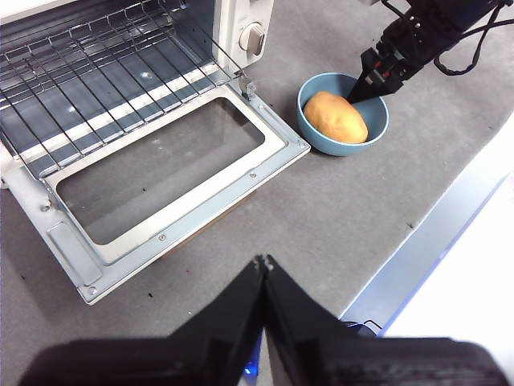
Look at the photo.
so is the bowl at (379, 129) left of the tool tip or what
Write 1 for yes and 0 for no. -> 0
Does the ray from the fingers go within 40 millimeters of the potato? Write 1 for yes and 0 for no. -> 0
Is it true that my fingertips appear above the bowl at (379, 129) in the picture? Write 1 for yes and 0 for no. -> 0
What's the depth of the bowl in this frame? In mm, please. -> 466
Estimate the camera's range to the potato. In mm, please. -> 455
